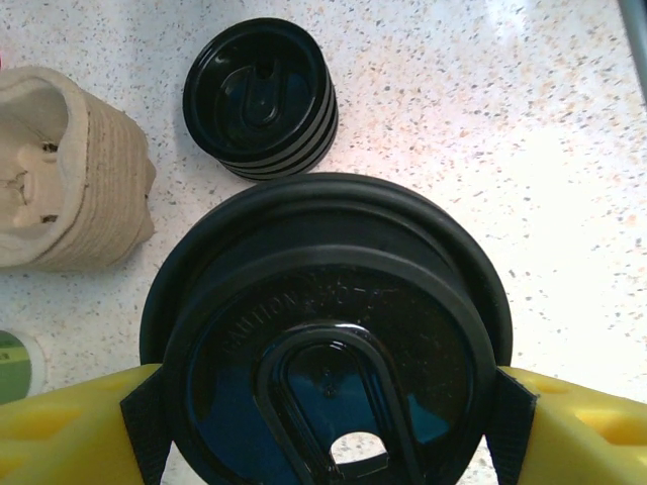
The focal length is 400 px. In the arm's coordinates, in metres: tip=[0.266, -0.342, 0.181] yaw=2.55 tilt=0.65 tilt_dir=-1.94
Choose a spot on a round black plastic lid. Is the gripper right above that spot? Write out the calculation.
Round black plastic lid: at (324, 333)
Going straight down, the gripper lands at: (328, 386)
Offset right in the image ≈ 0.002 m
Offset up in the image ≈ 0.013 m
Image right, in the arm's axes = (cos(yaw), sin(yaw)) = (cos(2.55), sin(2.55)) = (-0.830, 0.558)
Image up, in the arm's axes = (-sin(yaw), cos(yaw)) = (-0.558, -0.830)
Move = offset right * image right + offset up * image up = 0.002 * (-0.830, 0.558) + 0.013 * (-0.558, -0.830) = (-0.009, -0.010) m
Goal = tip + move = (0.266, -0.342) + (-0.009, -0.010) = (0.257, -0.352) m
Distance to move = sqrt((-0.009)^2 + (-0.010)^2) = 0.013 m
Lined up (within 0.02 m)? 0.013 < 0.02, so yes
